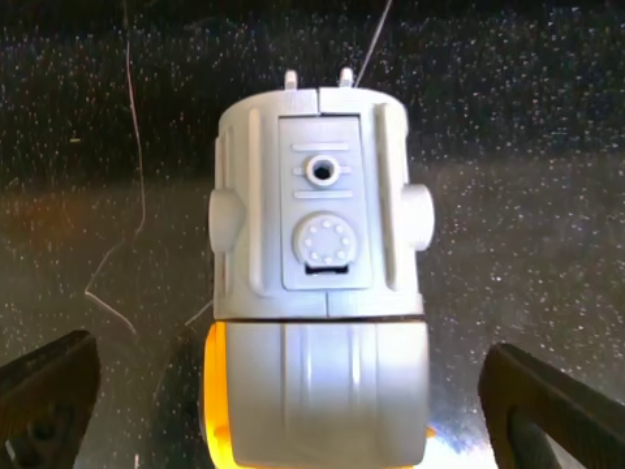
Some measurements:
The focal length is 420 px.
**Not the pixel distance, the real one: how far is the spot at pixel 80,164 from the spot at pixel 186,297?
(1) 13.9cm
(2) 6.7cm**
2

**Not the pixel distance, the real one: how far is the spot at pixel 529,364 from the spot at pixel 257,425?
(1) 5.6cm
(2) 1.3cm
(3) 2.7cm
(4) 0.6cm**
1

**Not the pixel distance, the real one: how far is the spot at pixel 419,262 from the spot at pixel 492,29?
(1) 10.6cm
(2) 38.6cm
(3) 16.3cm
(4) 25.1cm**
1

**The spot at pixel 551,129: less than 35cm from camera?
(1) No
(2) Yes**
2

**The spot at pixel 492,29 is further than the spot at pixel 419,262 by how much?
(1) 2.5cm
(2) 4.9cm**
1

